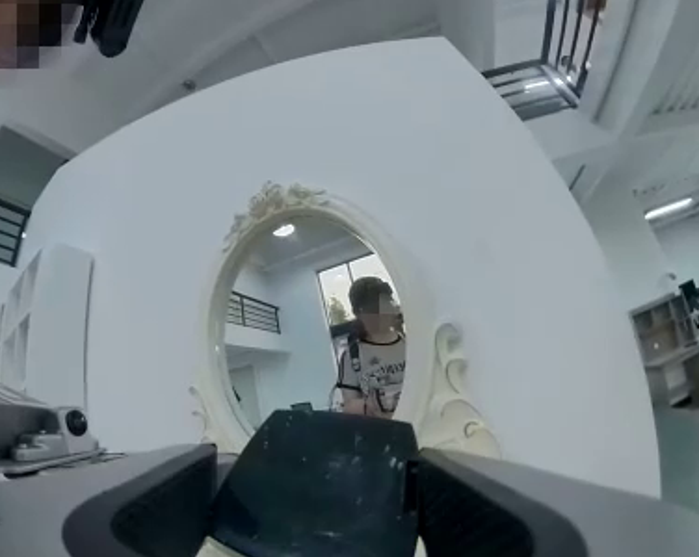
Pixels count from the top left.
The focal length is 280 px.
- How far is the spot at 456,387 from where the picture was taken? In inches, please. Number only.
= 16.8
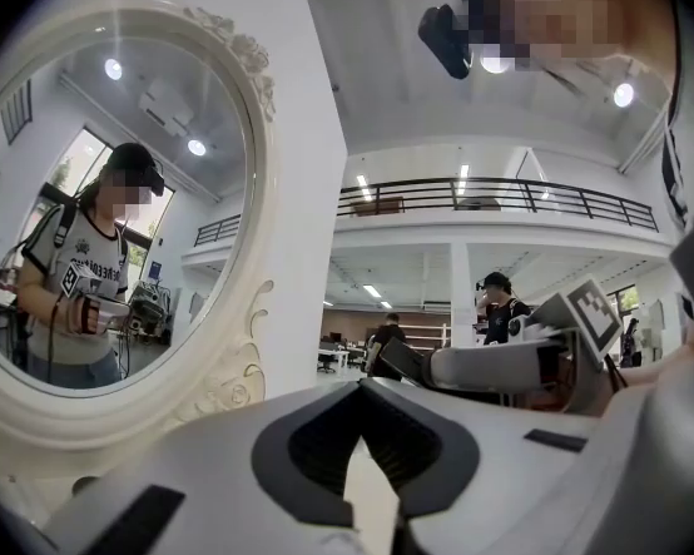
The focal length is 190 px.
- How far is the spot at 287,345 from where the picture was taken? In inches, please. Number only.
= 18.8
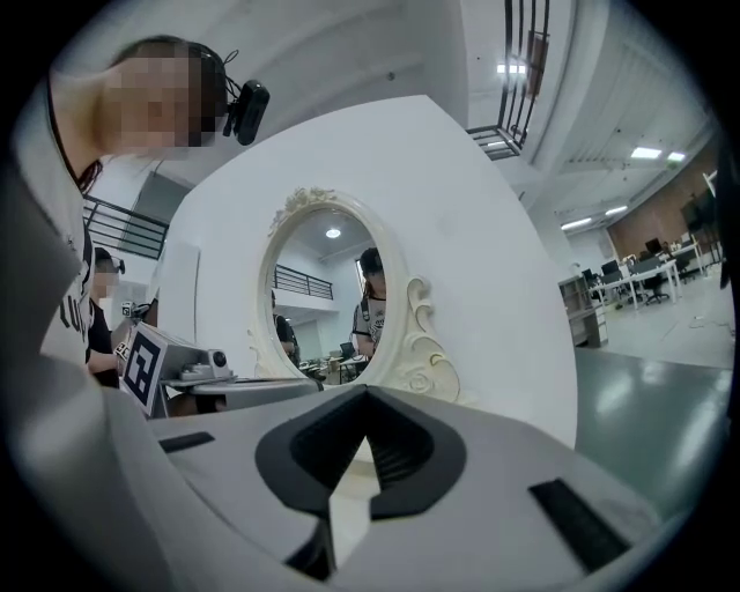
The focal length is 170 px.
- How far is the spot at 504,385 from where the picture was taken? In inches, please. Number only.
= 12.2
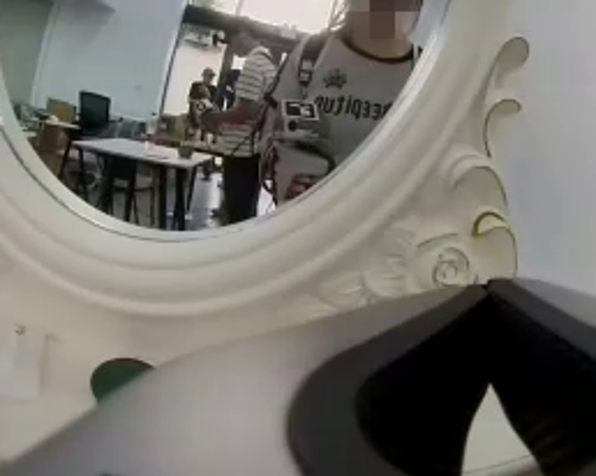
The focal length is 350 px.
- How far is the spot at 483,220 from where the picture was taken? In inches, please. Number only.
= 11.6
